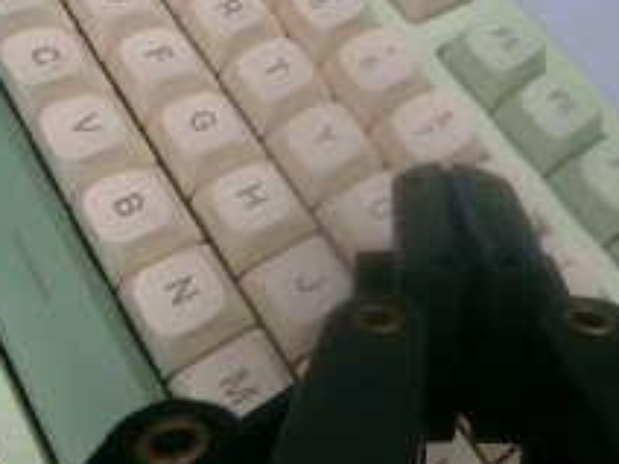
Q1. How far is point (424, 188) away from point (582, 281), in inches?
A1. Somewhere around 1.1 in.

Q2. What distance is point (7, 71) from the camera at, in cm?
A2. It's roughly 12.8 cm from the lens.

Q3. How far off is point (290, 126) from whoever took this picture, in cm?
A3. Close to 12.5 cm.

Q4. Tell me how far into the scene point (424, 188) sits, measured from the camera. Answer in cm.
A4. Estimated at 9.4 cm.

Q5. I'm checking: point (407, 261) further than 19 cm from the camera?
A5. no

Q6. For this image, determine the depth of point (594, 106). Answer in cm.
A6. Approximately 12.4 cm.

